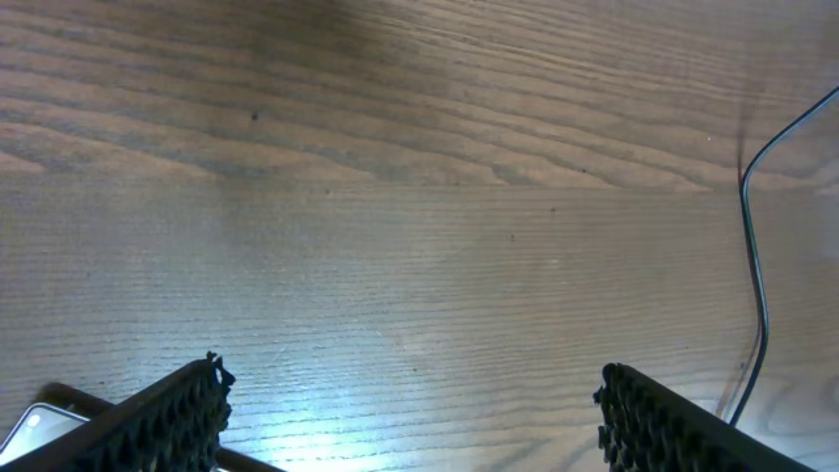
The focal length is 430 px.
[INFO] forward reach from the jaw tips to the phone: 7.0 centimeters
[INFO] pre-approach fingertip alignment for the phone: left by 17.7 centimeters, then down by 9.4 centimeters
